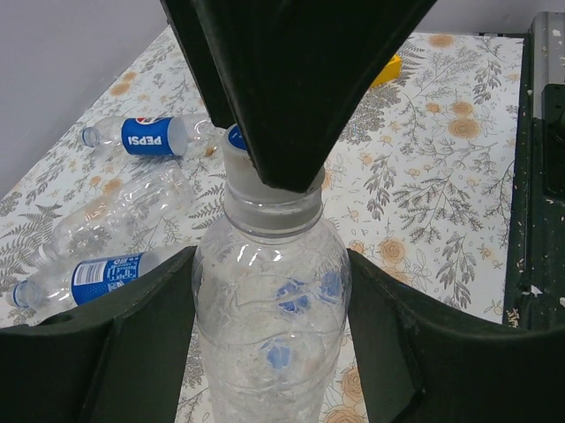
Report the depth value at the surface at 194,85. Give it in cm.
Seen from the camera, the surface at 194,85 lies at a depth of 63.2 cm.
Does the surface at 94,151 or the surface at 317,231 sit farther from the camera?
Measured from the camera, the farther of the surface at 94,151 and the surface at 317,231 is the surface at 94,151.
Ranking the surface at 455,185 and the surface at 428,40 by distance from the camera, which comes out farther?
Of the two, the surface at 455,185 and the surface at 428,40, the farther is the surface at 428,40.
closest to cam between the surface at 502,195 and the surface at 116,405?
For the surface at 502,195 versus the surface at 116,405, closer to the camera is the surface at 116,405.
